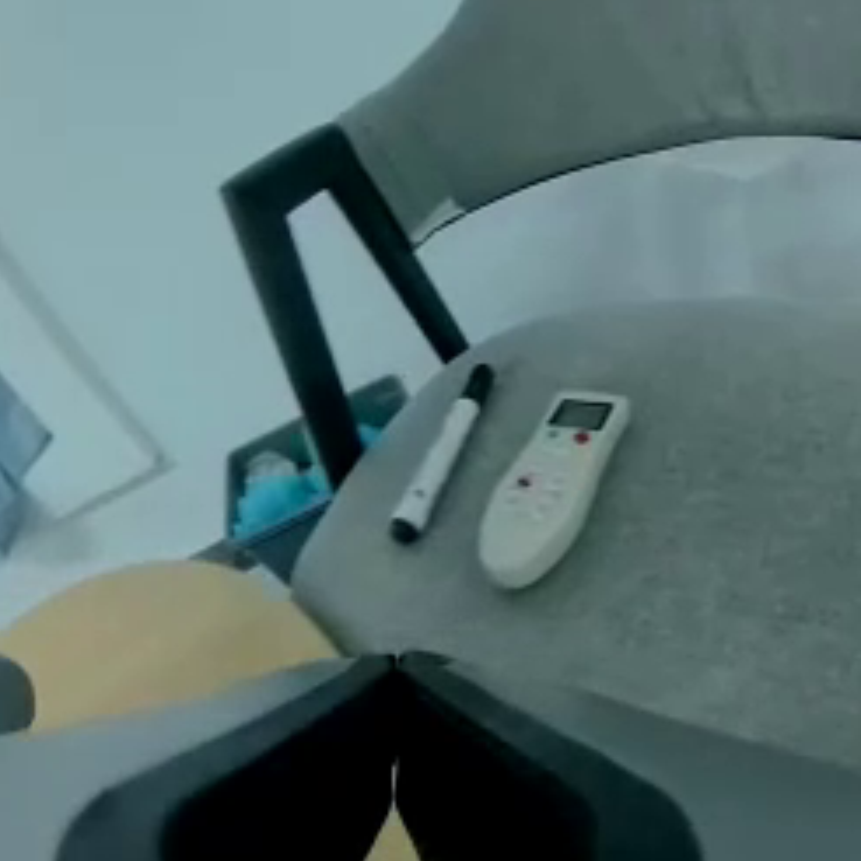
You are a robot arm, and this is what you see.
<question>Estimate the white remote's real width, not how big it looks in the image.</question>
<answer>44 mm.</answer>
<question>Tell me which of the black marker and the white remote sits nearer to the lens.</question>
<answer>The white remote.</answer>
